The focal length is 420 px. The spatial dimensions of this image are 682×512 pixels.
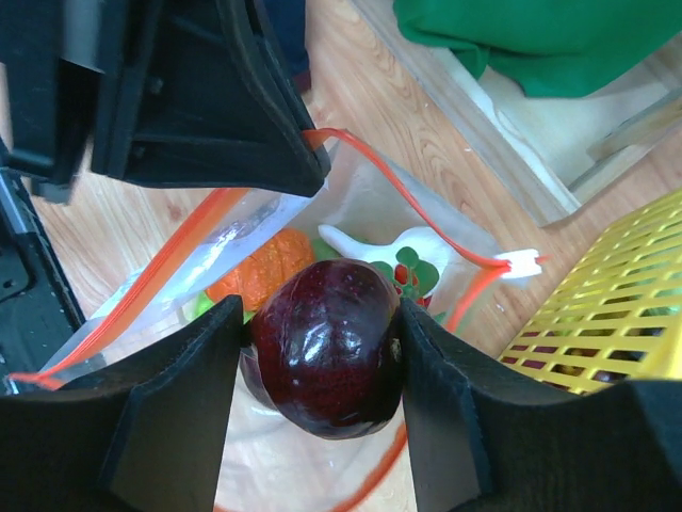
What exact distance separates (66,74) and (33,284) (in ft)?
1.18

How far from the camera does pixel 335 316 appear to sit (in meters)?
0.12

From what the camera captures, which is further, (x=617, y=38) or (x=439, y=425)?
(x=617, y=38)

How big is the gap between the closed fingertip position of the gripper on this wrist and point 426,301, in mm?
105

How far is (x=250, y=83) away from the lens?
119 mm

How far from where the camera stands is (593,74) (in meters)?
0.43

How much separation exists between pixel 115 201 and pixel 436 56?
33.7 cm

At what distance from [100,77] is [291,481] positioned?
1.196 ft

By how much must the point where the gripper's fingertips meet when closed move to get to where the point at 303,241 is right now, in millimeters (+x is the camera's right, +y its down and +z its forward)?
(-16, -27, 123)

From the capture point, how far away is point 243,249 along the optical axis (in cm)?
19.6

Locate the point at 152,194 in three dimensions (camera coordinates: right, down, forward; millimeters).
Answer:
(-180, -57, 402)

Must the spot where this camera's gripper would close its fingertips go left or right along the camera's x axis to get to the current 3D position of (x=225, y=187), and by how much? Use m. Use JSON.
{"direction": "left", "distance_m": 0.037}

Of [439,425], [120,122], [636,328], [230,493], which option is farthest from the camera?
[230,493]

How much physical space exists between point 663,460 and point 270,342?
0.10m

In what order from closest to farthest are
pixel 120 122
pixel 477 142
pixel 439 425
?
1. pixel 439 425
2. pixel 120 122
3. pixel 477 142

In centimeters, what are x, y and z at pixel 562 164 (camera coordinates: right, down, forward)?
(23.6, -9.3, 43.2)

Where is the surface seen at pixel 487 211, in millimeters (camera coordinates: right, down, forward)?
(153, -42, 423)

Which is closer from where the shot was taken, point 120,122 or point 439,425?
point 439,425

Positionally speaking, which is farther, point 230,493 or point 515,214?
point 515,214

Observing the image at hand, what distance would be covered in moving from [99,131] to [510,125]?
36.1cm

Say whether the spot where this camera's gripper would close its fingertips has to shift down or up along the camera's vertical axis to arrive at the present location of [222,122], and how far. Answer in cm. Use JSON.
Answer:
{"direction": "up", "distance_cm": 6.3}

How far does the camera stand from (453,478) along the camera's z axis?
7.9 centimetres

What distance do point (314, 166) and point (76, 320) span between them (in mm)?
333

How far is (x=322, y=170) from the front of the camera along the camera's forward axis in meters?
0.17

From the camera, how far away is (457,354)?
9.2 centimetres

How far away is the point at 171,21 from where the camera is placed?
0.10 metres

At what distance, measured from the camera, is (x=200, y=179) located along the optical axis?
154mm
